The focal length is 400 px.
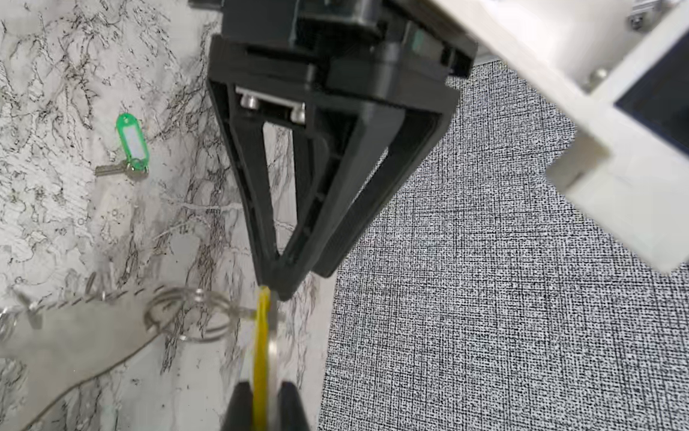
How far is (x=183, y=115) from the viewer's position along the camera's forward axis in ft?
1.286

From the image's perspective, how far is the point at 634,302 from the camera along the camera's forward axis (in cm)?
57.9

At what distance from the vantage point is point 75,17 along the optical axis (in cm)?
28.5

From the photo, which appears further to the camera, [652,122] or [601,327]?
[601,327]

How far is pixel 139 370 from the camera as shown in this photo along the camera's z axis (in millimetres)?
338

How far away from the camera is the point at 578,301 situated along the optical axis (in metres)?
0.603

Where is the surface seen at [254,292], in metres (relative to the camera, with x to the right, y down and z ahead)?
(-0.114, 0.087, 0.492)

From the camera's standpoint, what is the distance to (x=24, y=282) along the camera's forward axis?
0.824ft

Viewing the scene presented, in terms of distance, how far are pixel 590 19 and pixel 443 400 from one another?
1.926ft

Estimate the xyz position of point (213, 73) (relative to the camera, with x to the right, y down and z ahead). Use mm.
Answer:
(-45, -45, 127)

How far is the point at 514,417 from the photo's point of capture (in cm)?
58.6

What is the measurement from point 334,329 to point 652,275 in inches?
16.70

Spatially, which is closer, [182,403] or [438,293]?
[182,403]

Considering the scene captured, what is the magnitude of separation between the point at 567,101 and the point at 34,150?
1.041ft

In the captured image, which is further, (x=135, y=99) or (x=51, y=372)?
(x=135, y=99)

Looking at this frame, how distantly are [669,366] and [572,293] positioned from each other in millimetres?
108

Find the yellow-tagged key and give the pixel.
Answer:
[261,329]

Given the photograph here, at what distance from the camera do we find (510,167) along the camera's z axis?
705 mm
